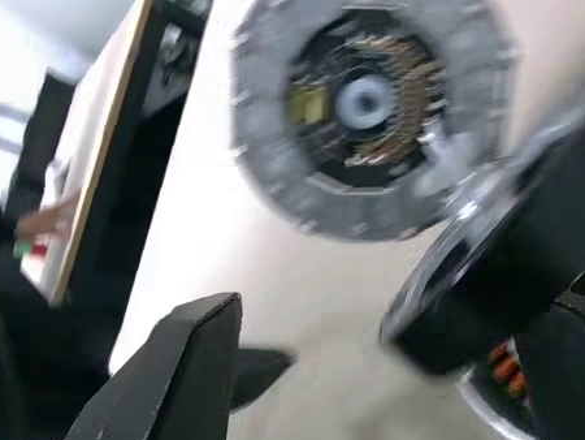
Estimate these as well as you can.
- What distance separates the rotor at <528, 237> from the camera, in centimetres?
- 7.9 centimetres
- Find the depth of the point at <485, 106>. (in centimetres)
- 15.4 centimetres
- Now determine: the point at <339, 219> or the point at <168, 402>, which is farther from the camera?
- the point at <339, 219>
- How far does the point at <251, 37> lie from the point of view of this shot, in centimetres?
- 16.2 centimetres
